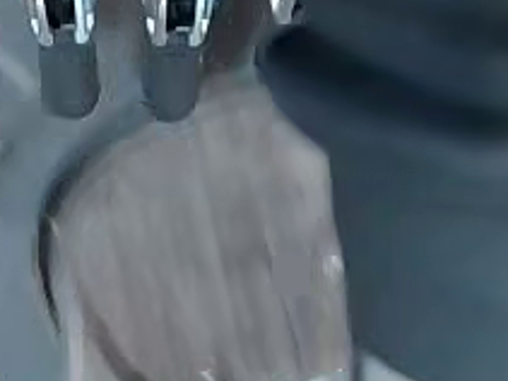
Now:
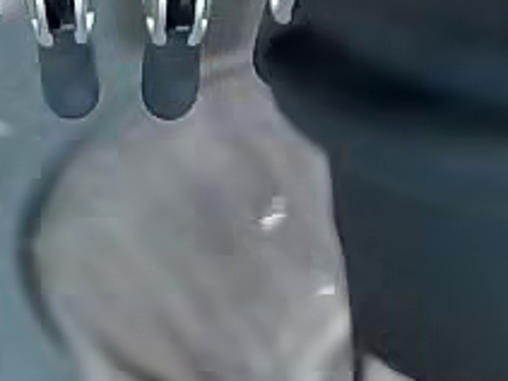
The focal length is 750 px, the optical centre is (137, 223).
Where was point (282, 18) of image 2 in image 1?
on the gripper
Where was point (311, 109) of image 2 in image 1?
on the gripper
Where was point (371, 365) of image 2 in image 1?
on the gripper
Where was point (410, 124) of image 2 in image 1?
on the gripper
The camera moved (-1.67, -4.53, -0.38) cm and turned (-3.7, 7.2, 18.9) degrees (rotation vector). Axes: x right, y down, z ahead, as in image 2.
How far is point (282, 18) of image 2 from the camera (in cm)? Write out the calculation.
In image 1: it moves with the camera, so can't triangulate
Depth by eye ~ 10.9 cm
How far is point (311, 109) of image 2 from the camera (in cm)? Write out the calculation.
In image 1: it moves with the camera, so can't triangulate
Depth by eye ~ 7.4 cm
